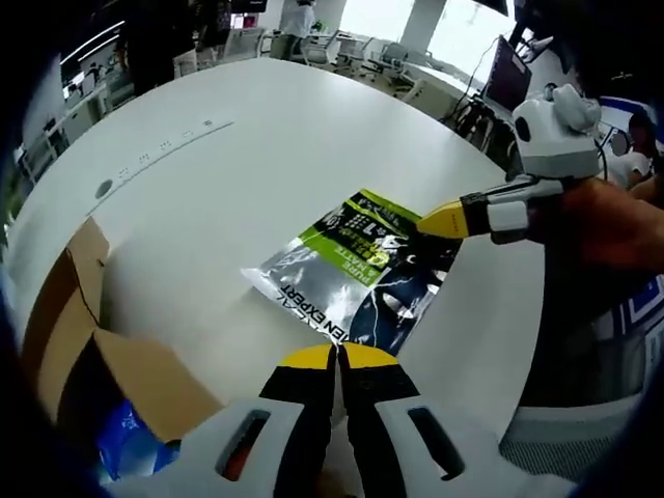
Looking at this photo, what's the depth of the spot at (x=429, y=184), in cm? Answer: 29.1 cm.
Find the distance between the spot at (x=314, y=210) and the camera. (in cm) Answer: Maybe 22.3 cm.
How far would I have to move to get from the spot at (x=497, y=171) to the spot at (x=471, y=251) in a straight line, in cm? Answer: About 32.9 cm apart.
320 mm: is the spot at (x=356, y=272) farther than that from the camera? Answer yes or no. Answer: No.
